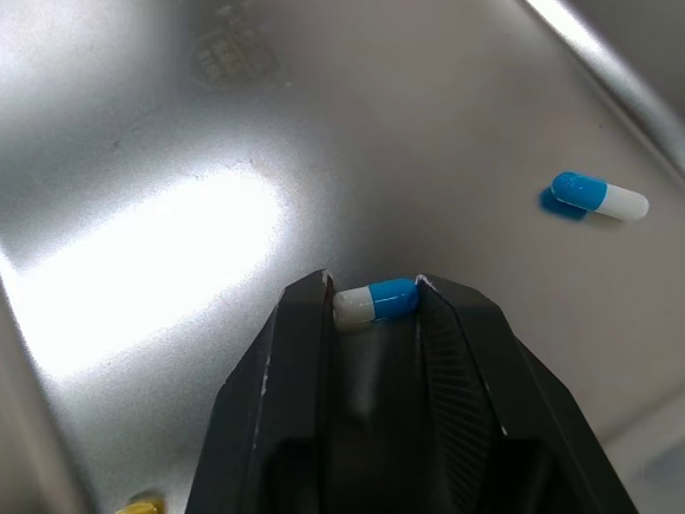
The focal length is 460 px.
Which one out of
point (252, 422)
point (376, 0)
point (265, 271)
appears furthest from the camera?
point (376, 0)

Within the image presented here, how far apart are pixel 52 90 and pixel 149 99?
0.081 ft

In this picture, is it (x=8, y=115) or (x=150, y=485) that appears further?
(x=8, y=115)

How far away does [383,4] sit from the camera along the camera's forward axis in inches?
5.16

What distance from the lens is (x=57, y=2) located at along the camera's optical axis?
0.122 metres

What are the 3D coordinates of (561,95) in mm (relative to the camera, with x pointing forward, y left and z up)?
(126, -61, 45)

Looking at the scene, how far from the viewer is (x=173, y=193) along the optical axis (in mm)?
107

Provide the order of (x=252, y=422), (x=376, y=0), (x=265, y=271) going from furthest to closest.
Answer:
(x=376, y=0) > (x=265, y=271) > (x=252, y=422)

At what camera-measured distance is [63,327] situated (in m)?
0.097

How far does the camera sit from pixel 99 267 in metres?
0.101

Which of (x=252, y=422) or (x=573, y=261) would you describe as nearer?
(x=252, y=422)

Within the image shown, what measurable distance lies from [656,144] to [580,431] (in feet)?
0.323

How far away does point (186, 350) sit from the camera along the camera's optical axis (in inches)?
3.84

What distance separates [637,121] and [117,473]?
152 mm

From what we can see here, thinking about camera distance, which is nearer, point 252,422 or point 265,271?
point 252,422

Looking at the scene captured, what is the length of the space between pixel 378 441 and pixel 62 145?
0.326 ft

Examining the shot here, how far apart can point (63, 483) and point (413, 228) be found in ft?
0.295

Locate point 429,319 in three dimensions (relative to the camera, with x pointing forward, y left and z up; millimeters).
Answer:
(92, -17, -13)

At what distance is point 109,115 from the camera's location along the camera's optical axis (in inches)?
4.43

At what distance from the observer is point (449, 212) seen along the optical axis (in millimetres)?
112

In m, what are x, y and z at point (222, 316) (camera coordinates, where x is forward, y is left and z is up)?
(0.100, 0.026, -0.013)

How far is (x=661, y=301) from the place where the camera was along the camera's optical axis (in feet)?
0.357
